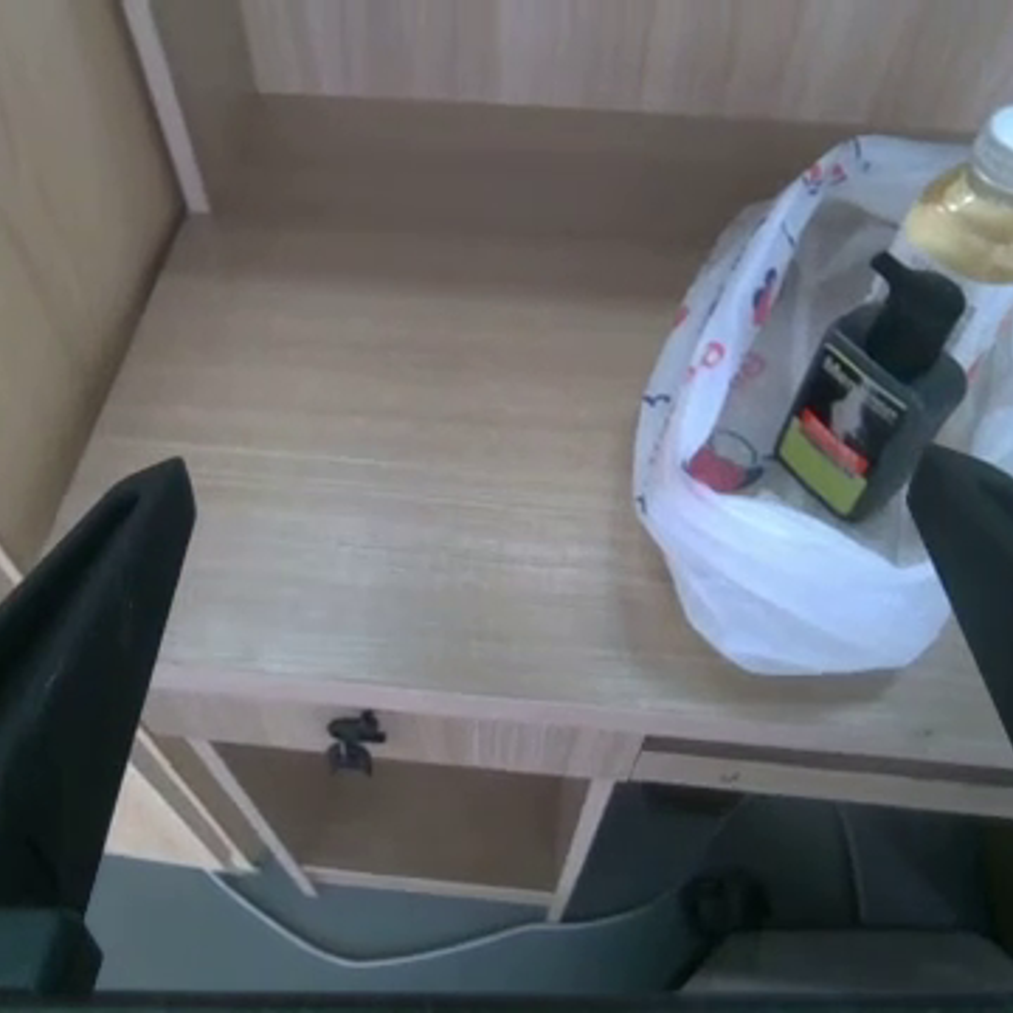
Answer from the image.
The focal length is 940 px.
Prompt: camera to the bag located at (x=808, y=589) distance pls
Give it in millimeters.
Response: 367 millimeters

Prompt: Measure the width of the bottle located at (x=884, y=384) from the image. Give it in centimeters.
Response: 6.3 centimeters

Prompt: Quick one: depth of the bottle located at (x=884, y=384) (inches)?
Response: 15.8 inches

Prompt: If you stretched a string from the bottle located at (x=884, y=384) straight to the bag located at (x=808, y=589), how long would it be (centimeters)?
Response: 10.4 centimeters

